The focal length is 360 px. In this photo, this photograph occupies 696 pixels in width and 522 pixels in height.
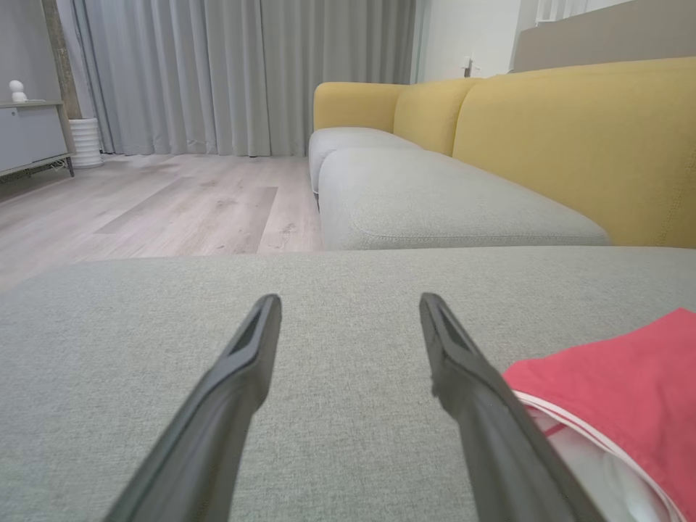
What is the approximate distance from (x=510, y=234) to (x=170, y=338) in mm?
606

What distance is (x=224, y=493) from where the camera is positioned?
63mm

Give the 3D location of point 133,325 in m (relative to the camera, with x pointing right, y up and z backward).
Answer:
(-0.181, -0.055, -0.292)

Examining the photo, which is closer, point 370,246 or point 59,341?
point 59,341

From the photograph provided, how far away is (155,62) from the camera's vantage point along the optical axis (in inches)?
129.91

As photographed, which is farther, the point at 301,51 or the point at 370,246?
the point at 301,51

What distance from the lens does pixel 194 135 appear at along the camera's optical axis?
3.590 meters

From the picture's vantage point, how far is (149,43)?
127.59 inches

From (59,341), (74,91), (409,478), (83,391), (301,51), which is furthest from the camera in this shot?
(301,51)

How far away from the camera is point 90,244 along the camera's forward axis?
1406mm

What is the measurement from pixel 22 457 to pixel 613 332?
42.1 cm

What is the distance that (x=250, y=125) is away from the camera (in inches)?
139.92

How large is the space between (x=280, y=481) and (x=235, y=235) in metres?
1.467

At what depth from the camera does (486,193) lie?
81.6 cm

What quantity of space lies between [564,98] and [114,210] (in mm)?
2006

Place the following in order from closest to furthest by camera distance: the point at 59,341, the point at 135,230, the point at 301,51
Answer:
1. the point at 59,341
2. the point at 135,230
3. the point at 301,51

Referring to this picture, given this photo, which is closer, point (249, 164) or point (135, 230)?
point (135, 230)

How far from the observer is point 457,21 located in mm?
2441

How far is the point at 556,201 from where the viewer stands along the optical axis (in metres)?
0.947

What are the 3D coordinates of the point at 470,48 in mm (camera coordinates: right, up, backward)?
(768, 1327, -2231)

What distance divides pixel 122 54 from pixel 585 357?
166.70 inches

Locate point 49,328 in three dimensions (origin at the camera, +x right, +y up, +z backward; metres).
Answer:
(-0.254, -0.058, -0.290)

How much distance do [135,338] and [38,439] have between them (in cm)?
9.4
